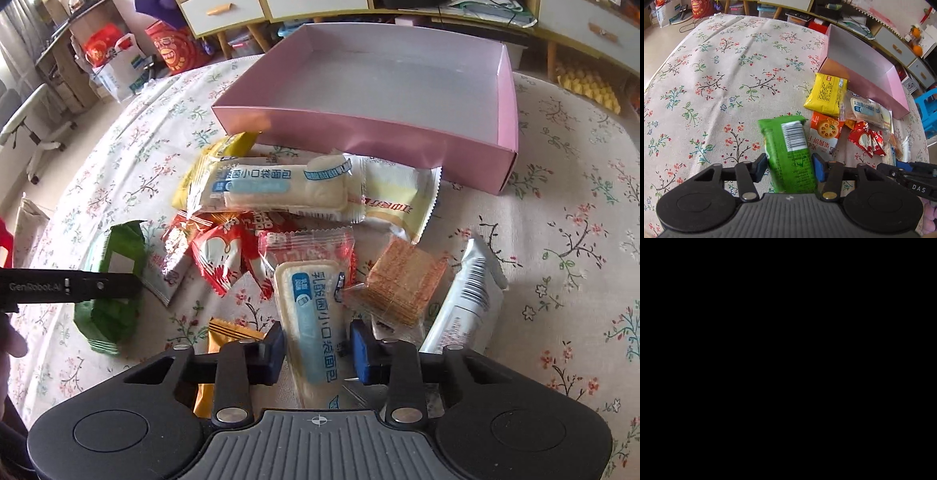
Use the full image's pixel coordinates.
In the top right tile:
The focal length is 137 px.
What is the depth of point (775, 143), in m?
0.133
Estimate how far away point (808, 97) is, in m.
0.207
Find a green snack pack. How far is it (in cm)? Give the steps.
Location: (788, 154)
Endpoints: (768, 159), (810, 151)
Apparent span = √((810 - 768)² + (159 - 151)²) = 43 px
Physical span ≈ 4.3 cm
Distance from the camera = focal length · physical span / apparent span = 137 · 4.3 / 43 = 13.7 cm
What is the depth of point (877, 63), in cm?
34.3
